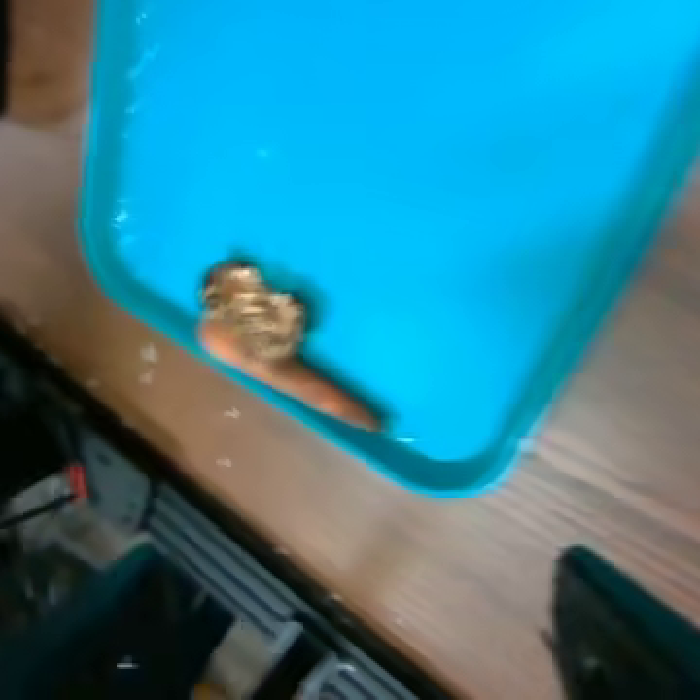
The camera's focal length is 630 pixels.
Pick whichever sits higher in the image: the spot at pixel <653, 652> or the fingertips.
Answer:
The fingertips.
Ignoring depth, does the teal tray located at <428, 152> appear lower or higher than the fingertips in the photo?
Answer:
Higher.
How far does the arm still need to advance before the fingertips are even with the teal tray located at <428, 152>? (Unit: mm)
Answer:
About 231 millimetres.
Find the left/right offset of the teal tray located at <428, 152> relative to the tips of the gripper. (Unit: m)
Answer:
Right by 0.030 metres.
